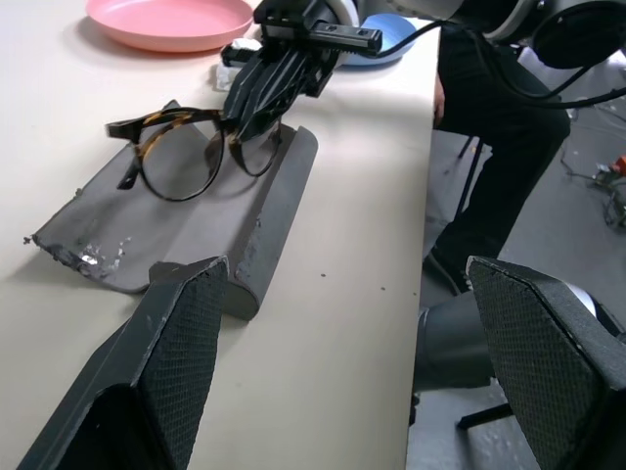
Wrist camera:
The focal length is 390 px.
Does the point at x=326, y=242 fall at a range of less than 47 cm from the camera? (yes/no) Yes.
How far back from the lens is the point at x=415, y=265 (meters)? Roughly 0.242 m.
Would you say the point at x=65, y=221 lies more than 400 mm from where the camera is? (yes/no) No.
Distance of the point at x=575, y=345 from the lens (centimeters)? Roughly 6.2 cm.
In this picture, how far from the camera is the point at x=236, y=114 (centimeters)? Roughly 26.1 cm.
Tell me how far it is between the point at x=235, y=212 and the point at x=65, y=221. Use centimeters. Roughly 9.6 cm.
